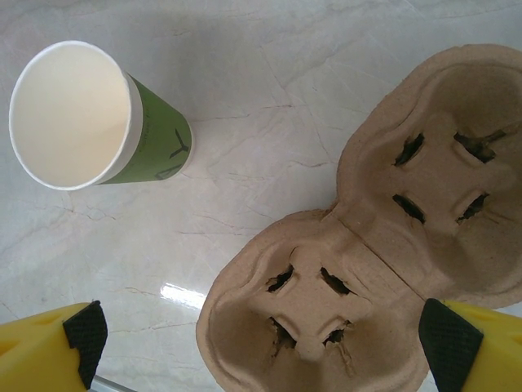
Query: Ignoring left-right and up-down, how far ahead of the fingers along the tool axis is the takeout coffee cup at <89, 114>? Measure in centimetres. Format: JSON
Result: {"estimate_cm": 16}
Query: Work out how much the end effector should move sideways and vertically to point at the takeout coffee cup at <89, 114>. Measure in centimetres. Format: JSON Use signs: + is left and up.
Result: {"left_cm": 12, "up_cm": 2}
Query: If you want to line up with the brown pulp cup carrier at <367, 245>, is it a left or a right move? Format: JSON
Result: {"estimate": "right"}
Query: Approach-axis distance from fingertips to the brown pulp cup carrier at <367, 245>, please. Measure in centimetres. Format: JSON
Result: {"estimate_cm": 6}
